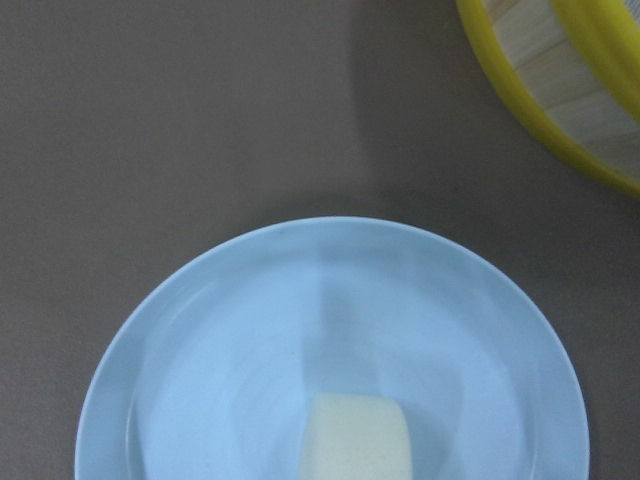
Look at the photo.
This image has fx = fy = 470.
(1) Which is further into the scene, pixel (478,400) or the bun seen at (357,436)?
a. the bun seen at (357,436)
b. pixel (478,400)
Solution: b. pixel (478,400)
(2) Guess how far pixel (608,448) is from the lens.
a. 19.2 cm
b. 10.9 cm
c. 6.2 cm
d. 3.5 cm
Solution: a. 19.2 cm
